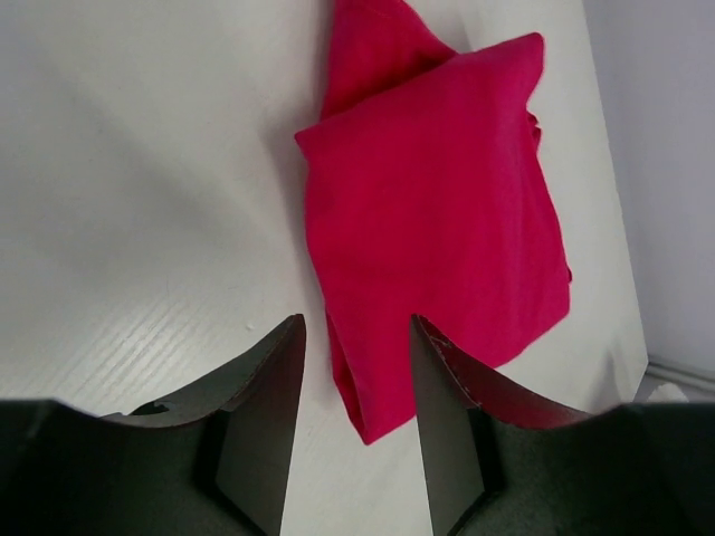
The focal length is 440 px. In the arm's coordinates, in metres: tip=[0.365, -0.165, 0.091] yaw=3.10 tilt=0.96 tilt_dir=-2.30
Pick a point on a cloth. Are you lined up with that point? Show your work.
Cloth: at (430, 214)
Spot straight below the gripper: (247, 293)
Error right in the image ≈ 0.084 m
Error up in the image ≈ 0.034 m
Image right, in the arm's axes = (cos(yaw), sin(yaw)) = (cos(3.10), sin(3.10)) = (-0.999, 0.042)
Image up, in the arm's axes = (-sin(yaw), cos(yaw)) = (-0.042, -0.999)
Move = error right · image right + error up · image up = 0.084 · (-0.999, 0.042) + 0.034 · (-0.042, -0.999) = (-0.085, -0.030) m
Target = tip + move = (0.365, -0.165) + (-0.085, -0.030) = (0.280, -0.195) m
Distance to move = √((-0.085)² + (-0.030)²) = 0.090 m
Lined up (within 0.02 m)? 0.090 ≥ 0.02, so no
